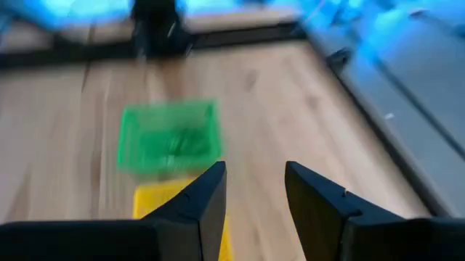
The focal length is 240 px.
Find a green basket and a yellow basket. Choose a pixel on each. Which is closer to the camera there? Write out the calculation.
Green basket: pixel (170, 136), depth ~ 41.7 cm
Yellow basket: pixel (154, 194), depth ~ 31.8 cm
Compare the depths: 31.8 < 41.7
Closer to the camera: yellow basket
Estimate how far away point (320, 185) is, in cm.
7.8
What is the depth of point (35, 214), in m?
0.332
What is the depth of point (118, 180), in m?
0.370
